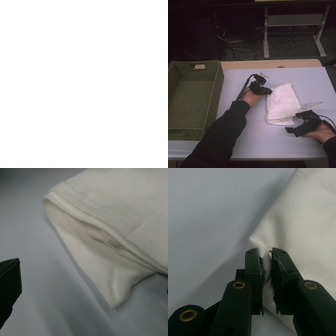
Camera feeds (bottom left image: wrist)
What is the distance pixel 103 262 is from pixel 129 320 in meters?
0.045

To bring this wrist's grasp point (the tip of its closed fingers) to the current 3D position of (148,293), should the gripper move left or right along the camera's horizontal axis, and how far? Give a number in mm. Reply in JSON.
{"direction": "right", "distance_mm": 43}

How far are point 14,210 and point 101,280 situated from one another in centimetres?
13.8

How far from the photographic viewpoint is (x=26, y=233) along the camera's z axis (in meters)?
0.160

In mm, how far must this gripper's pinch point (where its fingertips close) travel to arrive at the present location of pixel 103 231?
26

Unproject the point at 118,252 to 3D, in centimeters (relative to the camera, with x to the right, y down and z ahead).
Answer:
(2.7, 0.0, 12.2)

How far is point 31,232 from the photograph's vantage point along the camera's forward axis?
0.160m

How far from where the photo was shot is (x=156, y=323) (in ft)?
0.339

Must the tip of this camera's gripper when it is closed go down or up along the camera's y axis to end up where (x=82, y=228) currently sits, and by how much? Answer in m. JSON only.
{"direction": "up", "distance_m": 0.029}

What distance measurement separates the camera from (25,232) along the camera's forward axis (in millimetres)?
162

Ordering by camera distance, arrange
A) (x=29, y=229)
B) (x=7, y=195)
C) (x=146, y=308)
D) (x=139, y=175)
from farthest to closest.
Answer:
1. (x=7, y=195)
2. (x=29, y=229)
3. (x=139, y=175)
4. (x=146, y=308)

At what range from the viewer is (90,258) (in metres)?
0.127

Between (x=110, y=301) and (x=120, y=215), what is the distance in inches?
2.50

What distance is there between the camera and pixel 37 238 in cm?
15.5

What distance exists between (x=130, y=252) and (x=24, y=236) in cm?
11.0

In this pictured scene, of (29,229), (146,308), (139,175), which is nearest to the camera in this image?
(146,308)

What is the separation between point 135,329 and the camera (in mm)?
104

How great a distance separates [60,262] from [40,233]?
0.141ft

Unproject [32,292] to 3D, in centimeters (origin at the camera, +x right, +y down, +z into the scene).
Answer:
(-4.4, 3.5, 12.9)

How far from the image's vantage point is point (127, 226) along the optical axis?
0.110 metres

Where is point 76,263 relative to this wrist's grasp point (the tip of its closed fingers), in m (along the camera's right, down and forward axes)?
(-0.011, 0.002, 0.022)

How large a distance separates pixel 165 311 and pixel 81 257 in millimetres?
73

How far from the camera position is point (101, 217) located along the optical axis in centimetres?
11.5

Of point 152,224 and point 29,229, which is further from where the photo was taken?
point 29,229

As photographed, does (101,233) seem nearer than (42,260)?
Yes

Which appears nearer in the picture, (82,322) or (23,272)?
(82,322)

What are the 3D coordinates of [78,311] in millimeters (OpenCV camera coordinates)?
(-4, 45, 115)
